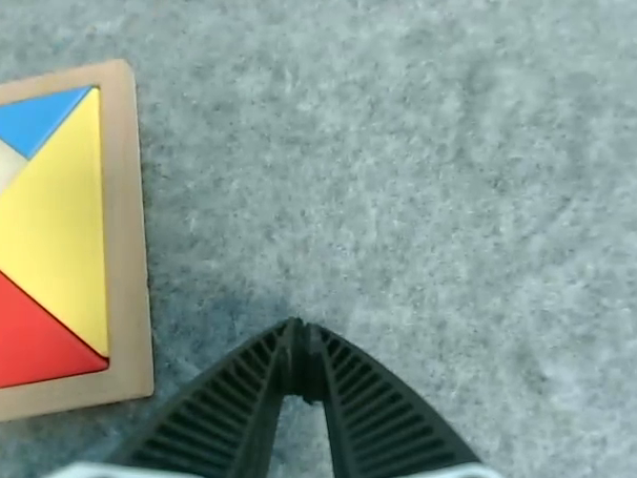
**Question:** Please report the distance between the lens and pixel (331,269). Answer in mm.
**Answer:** 152

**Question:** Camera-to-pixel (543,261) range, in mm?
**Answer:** 143

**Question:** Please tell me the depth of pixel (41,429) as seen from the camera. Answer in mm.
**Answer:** 151

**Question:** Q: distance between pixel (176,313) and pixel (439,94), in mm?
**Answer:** 116

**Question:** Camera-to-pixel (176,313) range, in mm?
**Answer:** 155

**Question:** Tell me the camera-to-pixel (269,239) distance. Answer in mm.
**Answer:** 157

